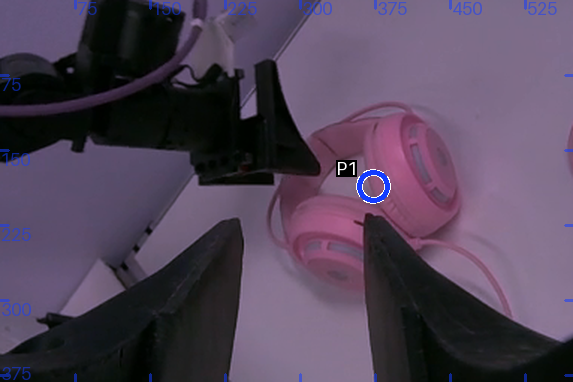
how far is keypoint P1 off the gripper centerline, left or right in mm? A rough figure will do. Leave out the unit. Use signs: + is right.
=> 45
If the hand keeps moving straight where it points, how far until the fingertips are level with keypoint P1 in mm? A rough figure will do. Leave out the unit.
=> 197
